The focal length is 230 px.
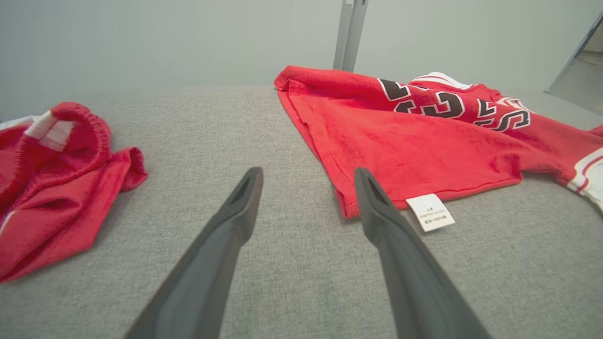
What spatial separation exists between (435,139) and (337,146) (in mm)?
111

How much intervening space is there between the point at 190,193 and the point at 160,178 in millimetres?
36

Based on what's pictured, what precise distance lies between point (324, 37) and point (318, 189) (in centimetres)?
57.4

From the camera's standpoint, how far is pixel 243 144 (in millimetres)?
244

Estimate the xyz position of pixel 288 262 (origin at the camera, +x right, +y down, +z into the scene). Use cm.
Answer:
(-0.9, 6.9, 15.6)

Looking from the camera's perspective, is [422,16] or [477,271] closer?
[477,271]

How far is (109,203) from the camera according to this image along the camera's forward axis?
0.160 meters

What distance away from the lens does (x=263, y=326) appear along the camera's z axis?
0.130 metres

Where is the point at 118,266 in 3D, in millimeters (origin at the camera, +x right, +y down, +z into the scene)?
(-121, 70, 144)

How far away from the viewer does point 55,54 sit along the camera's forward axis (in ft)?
1.696

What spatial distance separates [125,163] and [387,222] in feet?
0.663

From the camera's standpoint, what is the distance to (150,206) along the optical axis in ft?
0.586

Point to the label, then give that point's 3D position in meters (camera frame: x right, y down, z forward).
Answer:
[430,212], at (0.101, 0.040, 0.180)

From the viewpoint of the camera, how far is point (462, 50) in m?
0.758

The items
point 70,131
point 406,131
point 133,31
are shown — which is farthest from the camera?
point 133,31

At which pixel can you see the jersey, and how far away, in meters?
(414,145), 0.240 meters

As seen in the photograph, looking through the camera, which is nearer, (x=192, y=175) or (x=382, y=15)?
(x=192, y=175)

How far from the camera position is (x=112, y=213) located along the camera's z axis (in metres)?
0.172

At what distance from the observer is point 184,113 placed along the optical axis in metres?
0.289
